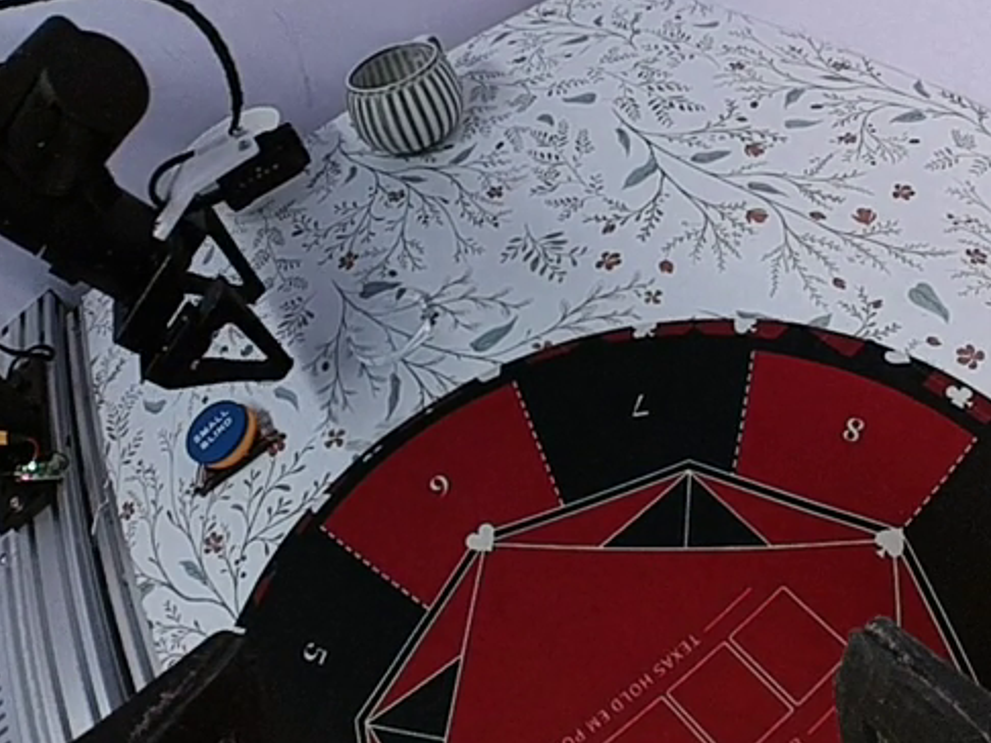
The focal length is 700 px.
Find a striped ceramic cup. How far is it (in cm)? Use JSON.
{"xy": [404, 92], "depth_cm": 54.4}
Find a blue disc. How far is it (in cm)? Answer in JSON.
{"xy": [219, 429], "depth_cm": 42.0}
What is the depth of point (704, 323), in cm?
40.0
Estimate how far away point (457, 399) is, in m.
0.410
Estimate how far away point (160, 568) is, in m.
0.380
